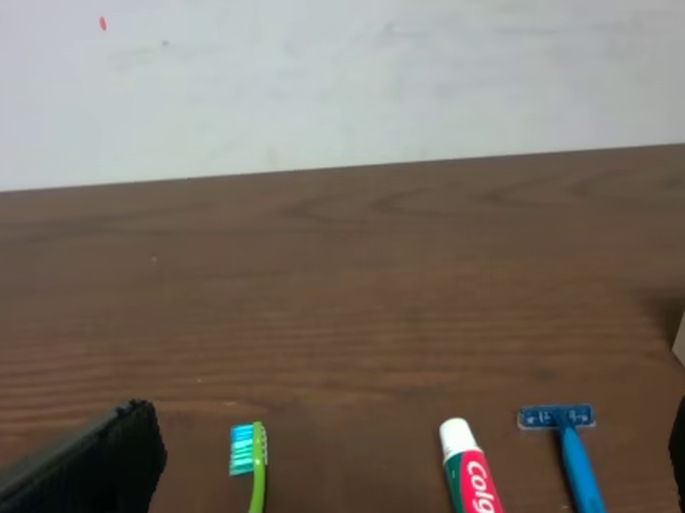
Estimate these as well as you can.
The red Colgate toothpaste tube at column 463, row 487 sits 18.2 cm from the gripper's fingertips.
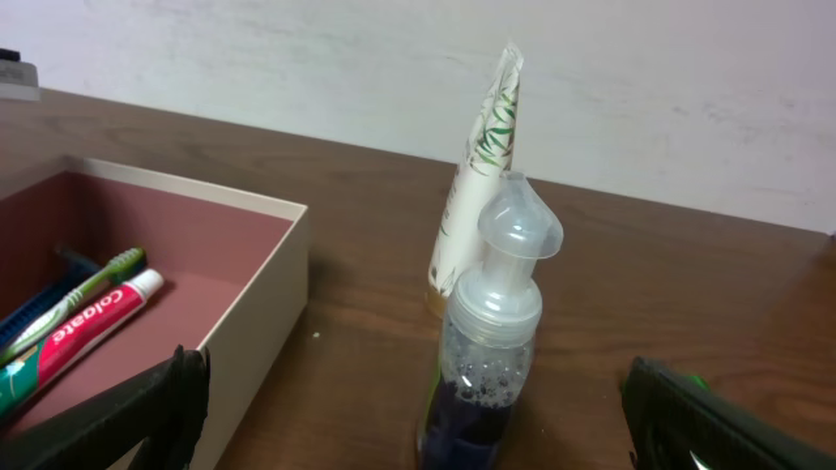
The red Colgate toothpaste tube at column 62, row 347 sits 26.7 cm from the gripper's fingertips.
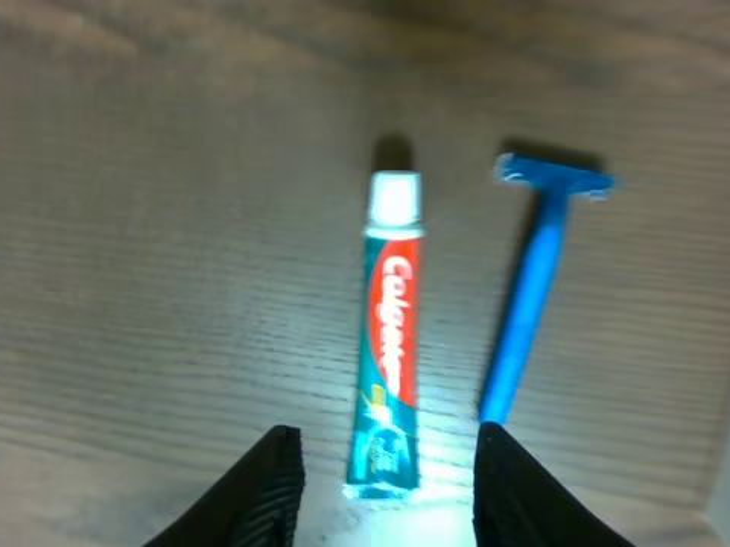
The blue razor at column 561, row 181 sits 13.1 cm from the gripper's fingertips.
